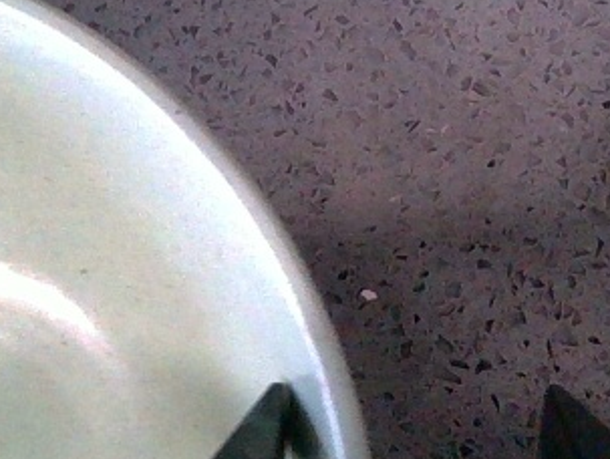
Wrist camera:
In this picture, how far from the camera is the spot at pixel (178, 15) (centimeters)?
It's roughly 14.1 centimeters from the lens.

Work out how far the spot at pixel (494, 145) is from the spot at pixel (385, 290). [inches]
~1.2 inches

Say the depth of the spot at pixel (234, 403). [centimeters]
11.7 centimeters.

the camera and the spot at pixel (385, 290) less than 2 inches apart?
no

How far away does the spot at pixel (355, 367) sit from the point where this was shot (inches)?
The spot at pixel (355, 367) sits about 4.9 inches away.

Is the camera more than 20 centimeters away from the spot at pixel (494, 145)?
no

